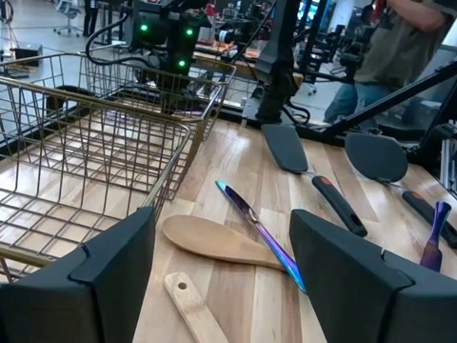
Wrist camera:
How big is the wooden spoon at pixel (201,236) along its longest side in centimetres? 14.1
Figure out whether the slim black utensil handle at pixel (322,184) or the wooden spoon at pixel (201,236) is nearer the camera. wooden spoon
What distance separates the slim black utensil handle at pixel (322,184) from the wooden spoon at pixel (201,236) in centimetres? 23.2
